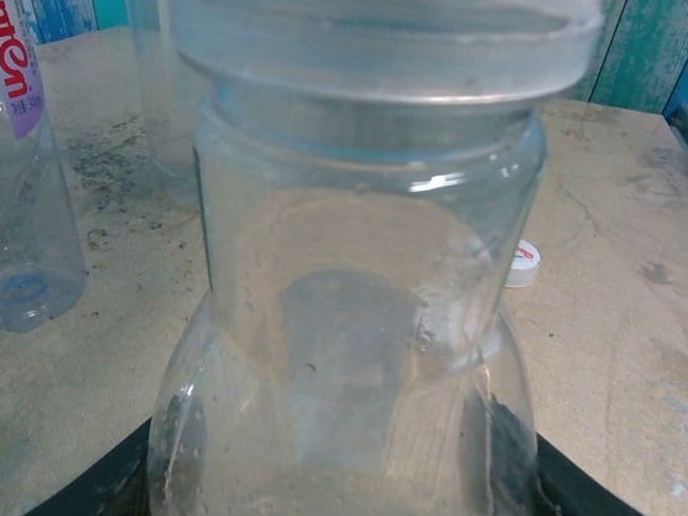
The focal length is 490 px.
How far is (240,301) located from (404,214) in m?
0.117

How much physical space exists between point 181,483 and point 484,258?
0.715ft

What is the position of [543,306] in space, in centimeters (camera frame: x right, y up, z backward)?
(10.0, -2.4, -24.5)

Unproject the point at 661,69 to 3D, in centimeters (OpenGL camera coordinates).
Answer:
(36.0, 21.4, -55.1)

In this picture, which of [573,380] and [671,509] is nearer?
[671,509]

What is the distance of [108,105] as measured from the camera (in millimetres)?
420

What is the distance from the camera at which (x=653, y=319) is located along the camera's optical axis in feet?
0.798

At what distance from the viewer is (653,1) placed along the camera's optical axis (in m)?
0.517

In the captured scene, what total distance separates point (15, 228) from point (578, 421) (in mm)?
229

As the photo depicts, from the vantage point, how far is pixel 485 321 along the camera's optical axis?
230 millimetres

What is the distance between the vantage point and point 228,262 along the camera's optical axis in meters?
0.247

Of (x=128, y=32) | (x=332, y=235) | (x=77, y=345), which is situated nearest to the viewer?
(x=77, y=345)

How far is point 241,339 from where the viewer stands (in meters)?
0.207

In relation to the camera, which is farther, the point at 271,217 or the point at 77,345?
the point at 271,217

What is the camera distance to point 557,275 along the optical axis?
26.7 cm

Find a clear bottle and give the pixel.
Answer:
(352, 326)

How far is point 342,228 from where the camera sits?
27.3 cm

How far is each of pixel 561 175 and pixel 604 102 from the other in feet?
0.938
